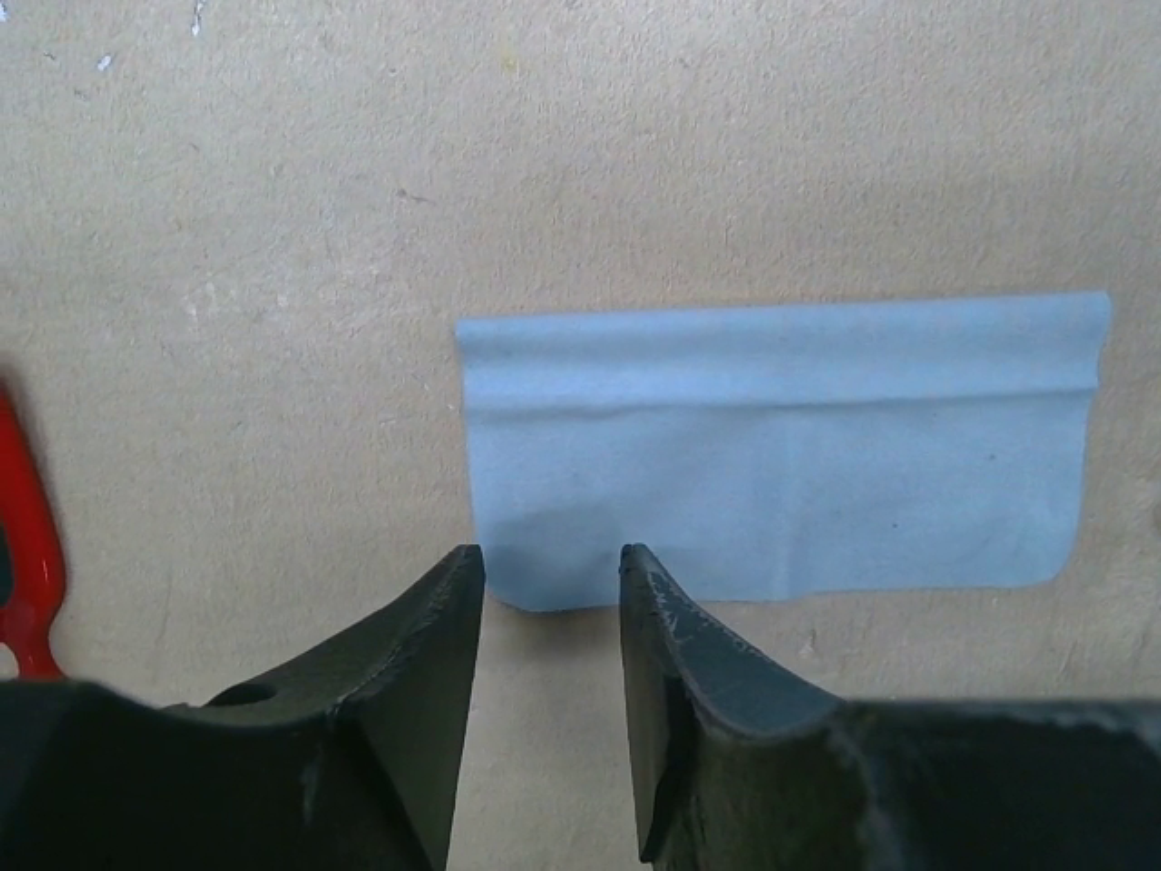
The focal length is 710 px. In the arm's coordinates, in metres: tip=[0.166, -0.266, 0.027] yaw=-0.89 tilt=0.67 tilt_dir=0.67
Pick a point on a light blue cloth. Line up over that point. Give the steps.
Light blue cloth: at (791, 452)
Spot straight below the gripper: (552, 541)
Gap right in the picture ≈ 0.054 m
Gap up in the picture ≈ 0.021 m
Picture right, in the arm's axes = (cos(yaw), sin(yaw)) = (cos(-0.89), sin(-0.89)) = (0.629, -0.777)
Picture up, in the arm's axes = (-sin(yaw), cos(yaw)) = (0.777, 0.629)
Move = gap right × picture right + gap up × picture up = 0.054 × (0.629, -0.777) + 0.021 × (0.777, 0.629) = (0.050, -0.029) m
Target = tip + move = (0.166, -0.266) + (0.050, -0.029) = (0.216, -0.295) m
Distance to move = √(0.050² + (-0.029)²) = 0.058 m
Lined up already (within 0.02 m)? 0.058 ≥ 0.02, so no
